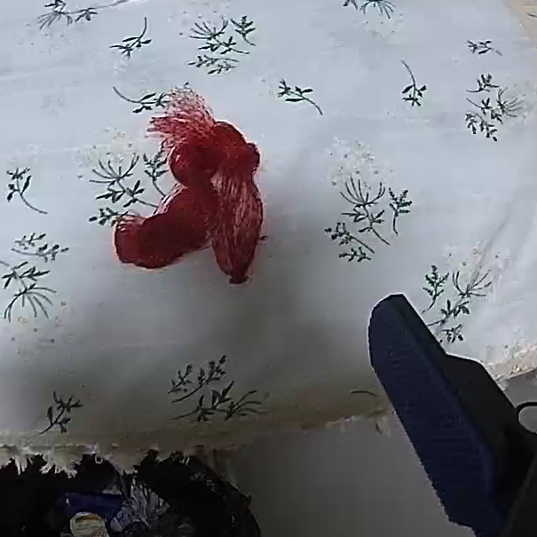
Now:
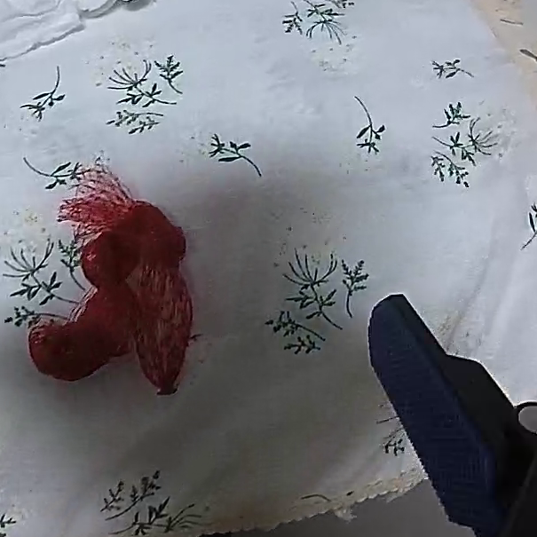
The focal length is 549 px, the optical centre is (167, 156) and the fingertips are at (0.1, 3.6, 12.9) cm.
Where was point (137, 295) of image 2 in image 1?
[217, 195]
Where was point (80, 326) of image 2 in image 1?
[163, 221]
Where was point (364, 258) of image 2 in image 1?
[408, 188]
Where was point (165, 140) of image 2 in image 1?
[240, 81]
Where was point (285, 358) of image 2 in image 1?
[340, 263]
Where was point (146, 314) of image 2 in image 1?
[222, 214]
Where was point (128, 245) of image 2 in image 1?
[211, 153]
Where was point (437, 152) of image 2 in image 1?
[470, 110]
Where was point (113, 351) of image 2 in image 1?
[192, 243]
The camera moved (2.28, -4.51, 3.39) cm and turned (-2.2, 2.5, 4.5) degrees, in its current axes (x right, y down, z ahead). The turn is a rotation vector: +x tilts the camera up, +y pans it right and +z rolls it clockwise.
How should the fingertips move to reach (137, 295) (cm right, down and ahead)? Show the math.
Match in image 1: (217, 195)
Lens distortion: small
Without the rotation = (217, 195) rotated by (2.2, -2.5, -4.5) degrees = (195, 171)
Disparity in y = 171 − 295 = -124 px
Pixels from centre = 171 − 156 = 15 px
Depth = (focal length × move down − pixels from centre × move ahead) / disparity = (549 × (-4.51) − 15 × 3.39) / (-124) = (-2475.99 − 50.85) / (-124) = -2526.84 / (-124) = 20.4 cm
Right of the camera ≈ -1.2 cm
Down from the camera ≈ 5.3 cm
Offset = (right, down, depth) − fingertips = (-1.2, 5.3, 20.4) − (0.1, 3.6, 12.9) = (-1.3, 1.7, 7.5) cm
Between the fingers? no
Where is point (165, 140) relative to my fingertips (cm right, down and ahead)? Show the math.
Match in image 1: (240, 81)
Lens distortion: small
Without the rotation = (240, 81) rotated by (2.2, -2.5, -4.5) degrees = (209, 55)
Disparity in y = 55 − 140 = -85 px
Pixels from centre = 55 − 156 = -101 px
Depth = (focal length × move down − pixels from centre × move ahead) / disparity = (549 × (-4.51) − (-101) × 3.39) / (-85) = (-2475.99 − (-342.39)) / (-85) = -2133.6 / (-85) = 25.1 cm
Right of the camera = (x − centre x) × depth / focal length = (165 − 167) × 25.1 / 549 = -0.1 cm
Down from the camera = (y − centre y) × depth / focal length = (140 − 156) × 25.1 / 549 = -0.7 cm
Offset = (right, down, depth) − fingertips = (-0.1, -0.7, 25.1) − (0.1, 3.6, 12.9) = (-0.2, -4.3, 12.2) cm
Between the fingers? no
